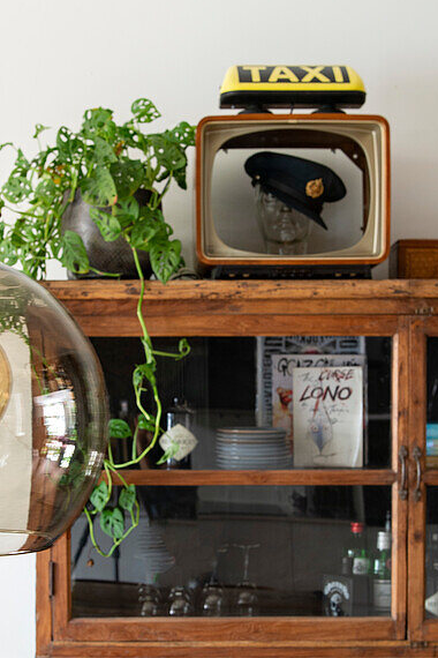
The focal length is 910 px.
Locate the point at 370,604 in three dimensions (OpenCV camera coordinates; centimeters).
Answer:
(33, 59, 194)

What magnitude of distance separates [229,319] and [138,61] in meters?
0.79

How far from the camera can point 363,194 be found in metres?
2.17

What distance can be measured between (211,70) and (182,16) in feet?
0.50

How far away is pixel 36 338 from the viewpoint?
2.25 feet

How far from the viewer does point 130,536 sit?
1966 mm

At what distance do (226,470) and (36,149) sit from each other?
0.95m

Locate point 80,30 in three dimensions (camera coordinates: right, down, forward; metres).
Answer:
(-0.35, -0.74, 2.35)

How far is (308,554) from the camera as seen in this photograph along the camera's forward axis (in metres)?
1.98

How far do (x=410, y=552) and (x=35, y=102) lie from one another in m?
1.41

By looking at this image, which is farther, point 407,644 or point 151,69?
point 151,69

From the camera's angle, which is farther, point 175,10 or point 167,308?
point 175,10

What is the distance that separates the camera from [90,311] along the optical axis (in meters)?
1.91

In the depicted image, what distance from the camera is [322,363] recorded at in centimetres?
200

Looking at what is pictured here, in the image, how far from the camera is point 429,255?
6.85 feet

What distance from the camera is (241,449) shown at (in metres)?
1.99

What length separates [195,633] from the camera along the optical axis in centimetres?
189

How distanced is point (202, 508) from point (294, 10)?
1268 mm

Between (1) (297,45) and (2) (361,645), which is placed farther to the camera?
(1) (297,45)

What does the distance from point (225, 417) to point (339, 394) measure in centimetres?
25

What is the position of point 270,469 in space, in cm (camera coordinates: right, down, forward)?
(11, 31, 199)
